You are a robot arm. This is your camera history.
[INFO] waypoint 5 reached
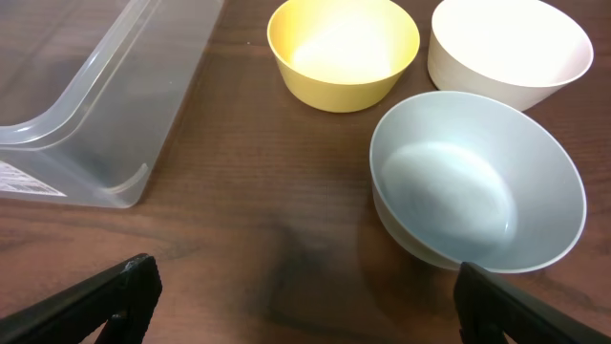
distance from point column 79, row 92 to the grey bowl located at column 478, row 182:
9.6 inches
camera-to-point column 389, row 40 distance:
10.9 inches
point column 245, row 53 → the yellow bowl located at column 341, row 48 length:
3.6 inches
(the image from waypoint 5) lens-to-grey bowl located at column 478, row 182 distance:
8.7 inches
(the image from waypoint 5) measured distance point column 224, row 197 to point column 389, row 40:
7.8 inches
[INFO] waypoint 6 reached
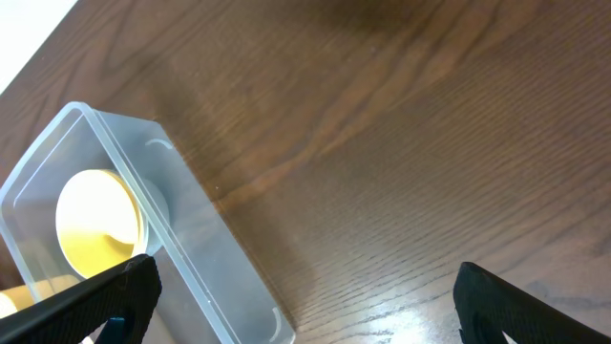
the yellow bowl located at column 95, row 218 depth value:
13.3 inches
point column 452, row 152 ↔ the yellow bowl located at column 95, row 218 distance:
14.5 inches
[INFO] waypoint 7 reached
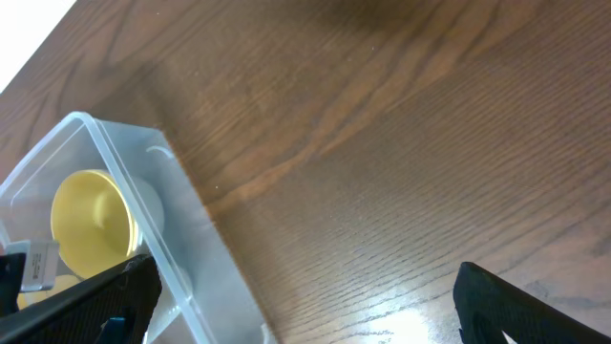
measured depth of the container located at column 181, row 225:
14.3 inches
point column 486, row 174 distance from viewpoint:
9.9 inches
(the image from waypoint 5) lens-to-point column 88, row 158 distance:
6.2 inches
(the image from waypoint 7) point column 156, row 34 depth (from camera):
14.1 inches
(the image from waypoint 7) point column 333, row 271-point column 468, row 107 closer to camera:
Point column 468, row 107
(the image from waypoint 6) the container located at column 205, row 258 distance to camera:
14.0 inches
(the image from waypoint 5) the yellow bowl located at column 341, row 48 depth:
11.6 inches
